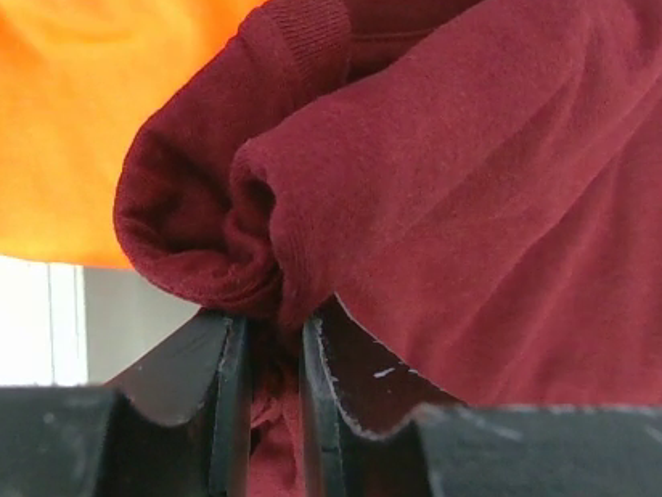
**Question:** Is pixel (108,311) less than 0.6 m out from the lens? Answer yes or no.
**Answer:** Yes.

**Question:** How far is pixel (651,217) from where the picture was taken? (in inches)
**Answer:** 9.4 in.

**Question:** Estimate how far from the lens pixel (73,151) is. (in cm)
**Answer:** 27.6 cm.

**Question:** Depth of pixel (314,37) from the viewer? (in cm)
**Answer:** 13.0 cm.

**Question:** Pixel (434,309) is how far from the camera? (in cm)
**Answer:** 20.4 cm.

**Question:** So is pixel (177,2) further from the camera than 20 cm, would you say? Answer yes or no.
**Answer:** Yes.

